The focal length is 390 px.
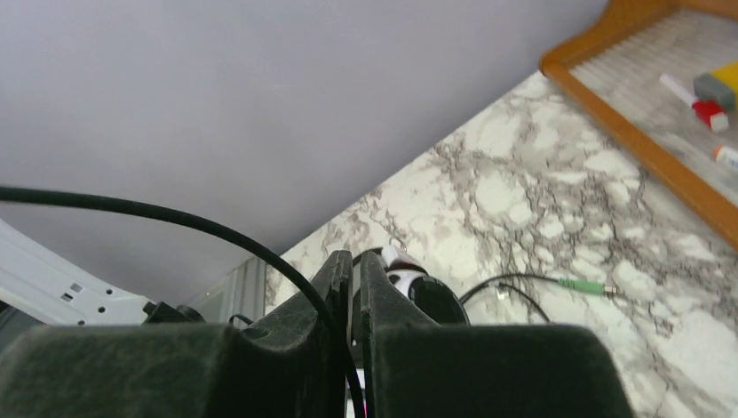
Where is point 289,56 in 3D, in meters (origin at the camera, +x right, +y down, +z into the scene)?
(-0.119, -0.227, 0.573)

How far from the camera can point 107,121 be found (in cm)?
55.9

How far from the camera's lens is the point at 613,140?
407 mm

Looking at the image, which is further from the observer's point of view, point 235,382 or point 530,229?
point 530,229

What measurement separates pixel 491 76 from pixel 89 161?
0.653 meters

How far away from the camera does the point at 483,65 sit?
2.097 ft

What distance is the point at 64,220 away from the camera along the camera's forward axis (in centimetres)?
60.8

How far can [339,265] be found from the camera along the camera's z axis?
0.124 m

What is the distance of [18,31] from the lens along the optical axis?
1.612ft

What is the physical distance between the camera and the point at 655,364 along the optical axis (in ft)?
0.801

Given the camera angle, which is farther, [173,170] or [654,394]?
[173,170]

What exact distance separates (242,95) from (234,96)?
1.2cm

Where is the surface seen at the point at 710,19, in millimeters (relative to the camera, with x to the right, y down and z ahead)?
(407, -226, 455)

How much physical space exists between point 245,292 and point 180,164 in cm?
22.9

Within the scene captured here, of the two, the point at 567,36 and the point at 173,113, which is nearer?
the point at 173,113

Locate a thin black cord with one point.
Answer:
(170, 216)

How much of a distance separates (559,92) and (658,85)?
125 mm

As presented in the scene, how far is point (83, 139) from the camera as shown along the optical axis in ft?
1.847
